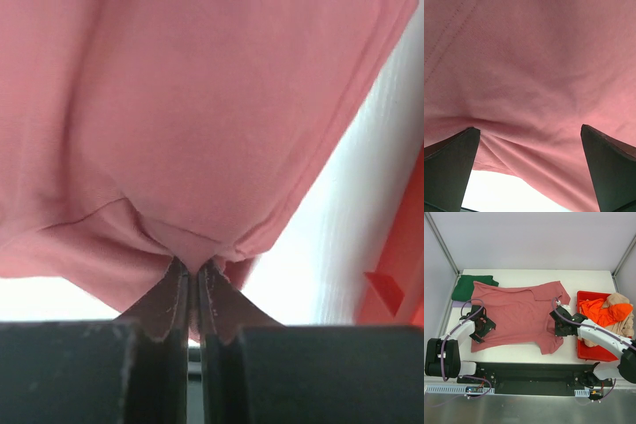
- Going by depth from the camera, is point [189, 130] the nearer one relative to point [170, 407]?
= no
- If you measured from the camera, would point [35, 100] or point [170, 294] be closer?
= point [170, 294]
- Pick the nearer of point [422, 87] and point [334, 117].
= point [334, 117]
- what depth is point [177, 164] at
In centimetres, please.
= 16.8
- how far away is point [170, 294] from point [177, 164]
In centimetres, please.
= 8.7
